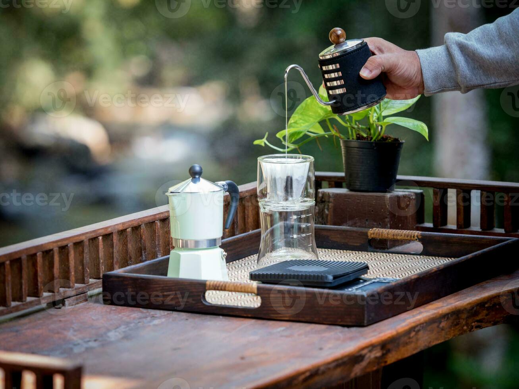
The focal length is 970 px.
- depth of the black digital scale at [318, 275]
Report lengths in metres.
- Approximately 1.233 m.
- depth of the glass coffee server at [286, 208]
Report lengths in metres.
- Approximately 1.416 m.
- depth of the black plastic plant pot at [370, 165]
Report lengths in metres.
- Approximately 1.655 m.
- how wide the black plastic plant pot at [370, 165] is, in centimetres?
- Approximately 9.2 cm.
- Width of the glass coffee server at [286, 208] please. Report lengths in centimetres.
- Approximately 8.0 cm.
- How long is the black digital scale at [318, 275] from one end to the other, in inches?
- Approximately 7.4 in.
